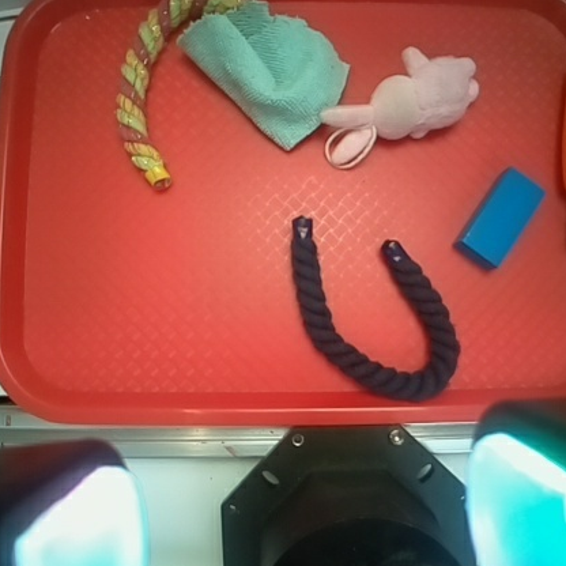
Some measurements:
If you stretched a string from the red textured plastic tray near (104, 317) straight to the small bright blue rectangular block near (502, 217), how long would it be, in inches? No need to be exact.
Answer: roughly 10 in
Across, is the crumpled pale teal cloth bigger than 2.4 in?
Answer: yes
